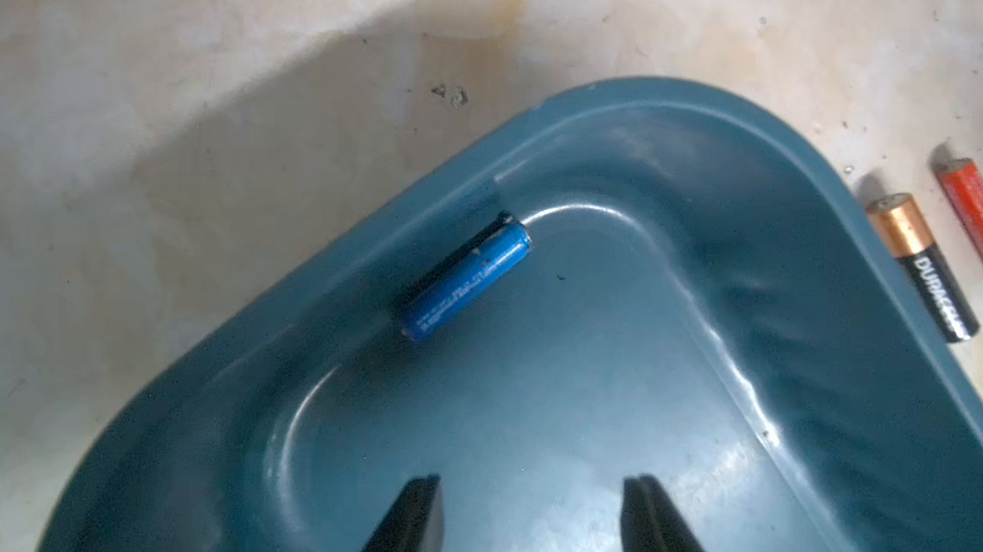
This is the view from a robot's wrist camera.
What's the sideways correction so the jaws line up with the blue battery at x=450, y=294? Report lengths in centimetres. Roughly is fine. 3 centimetres to the left
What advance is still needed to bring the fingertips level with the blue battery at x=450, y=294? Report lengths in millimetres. 52 millimetres
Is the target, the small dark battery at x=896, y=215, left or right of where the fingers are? Right
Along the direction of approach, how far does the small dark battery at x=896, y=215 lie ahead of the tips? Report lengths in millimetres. 86 millimetres
